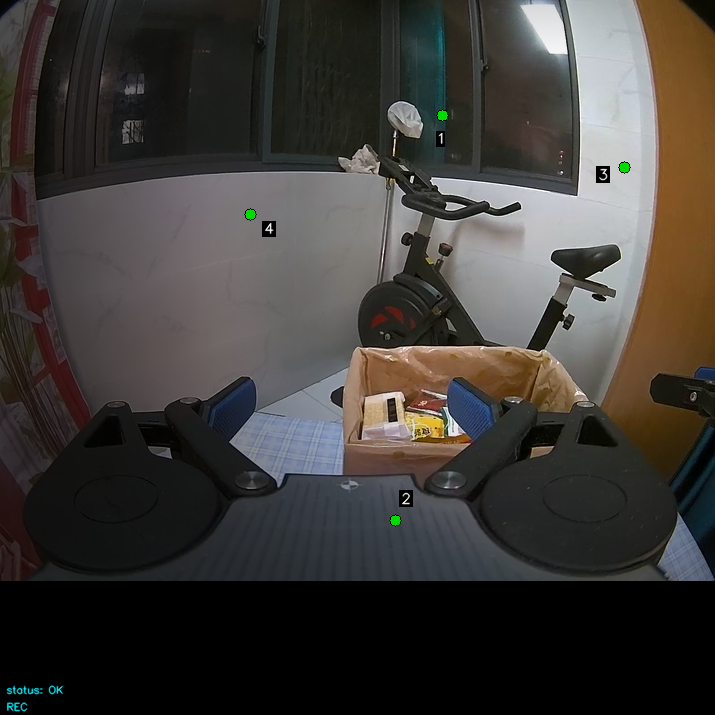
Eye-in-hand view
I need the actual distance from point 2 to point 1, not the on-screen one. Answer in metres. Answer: 2.38 metres.
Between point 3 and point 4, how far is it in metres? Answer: 1.63 metres.
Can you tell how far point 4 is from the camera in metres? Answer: 1.26 metres.
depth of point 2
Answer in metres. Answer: 0.05 metres.
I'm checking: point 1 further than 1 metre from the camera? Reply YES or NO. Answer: YES.
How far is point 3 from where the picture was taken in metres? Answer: 1.03 metres.
